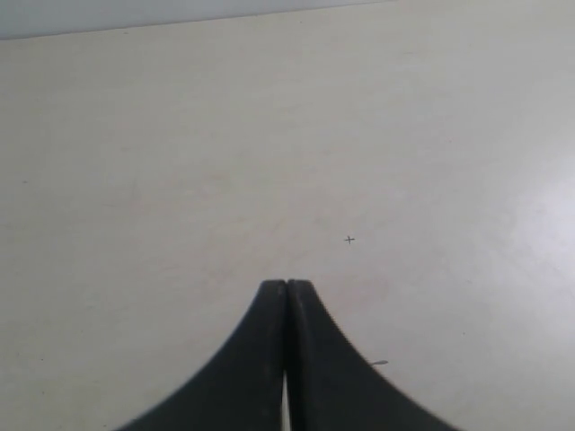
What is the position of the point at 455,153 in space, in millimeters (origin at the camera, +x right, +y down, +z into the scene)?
(186, -47, 487)

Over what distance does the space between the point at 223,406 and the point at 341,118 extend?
18.04 inches

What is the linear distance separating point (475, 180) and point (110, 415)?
0.388 m

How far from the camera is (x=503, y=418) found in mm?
303

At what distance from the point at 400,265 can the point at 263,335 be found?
307mm

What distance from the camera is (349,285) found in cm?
35.5

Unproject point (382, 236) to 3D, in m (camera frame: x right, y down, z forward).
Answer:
(0.086, 0.037, 0.393)

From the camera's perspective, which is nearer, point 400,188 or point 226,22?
point 400,188

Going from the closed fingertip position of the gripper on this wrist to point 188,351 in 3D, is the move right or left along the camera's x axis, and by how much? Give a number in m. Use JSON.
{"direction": "left", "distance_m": 0.068}

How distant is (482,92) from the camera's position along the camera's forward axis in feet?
1.895

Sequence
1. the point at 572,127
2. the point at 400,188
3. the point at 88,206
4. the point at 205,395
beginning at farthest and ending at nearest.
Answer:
1. the point at 572,127
2. the point at 400,188
3. the point at 88,206
4. the point at 205,395

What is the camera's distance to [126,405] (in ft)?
0.906

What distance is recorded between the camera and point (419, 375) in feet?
1.032

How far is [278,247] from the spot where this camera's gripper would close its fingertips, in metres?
0.251

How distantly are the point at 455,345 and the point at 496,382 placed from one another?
3.5cm

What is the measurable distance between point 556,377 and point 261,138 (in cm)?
32.3

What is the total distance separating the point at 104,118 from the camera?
447mm

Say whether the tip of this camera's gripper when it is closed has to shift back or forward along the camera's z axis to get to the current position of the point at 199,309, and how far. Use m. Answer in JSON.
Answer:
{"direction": "forward", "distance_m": 0.204}

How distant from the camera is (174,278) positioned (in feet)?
1.108

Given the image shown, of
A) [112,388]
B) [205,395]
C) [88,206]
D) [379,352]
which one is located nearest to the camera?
[205,395]

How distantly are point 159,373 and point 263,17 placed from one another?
0.505m

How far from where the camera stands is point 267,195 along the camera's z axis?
40.7cm

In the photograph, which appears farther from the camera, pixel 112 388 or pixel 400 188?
pixel 400 188

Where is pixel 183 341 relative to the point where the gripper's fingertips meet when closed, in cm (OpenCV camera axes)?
(-7.2, 6.9, 18.7)

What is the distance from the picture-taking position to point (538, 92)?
597mm

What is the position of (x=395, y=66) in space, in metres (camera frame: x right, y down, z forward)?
(0.146, -0.171, 0.591)

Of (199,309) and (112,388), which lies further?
(199,309)
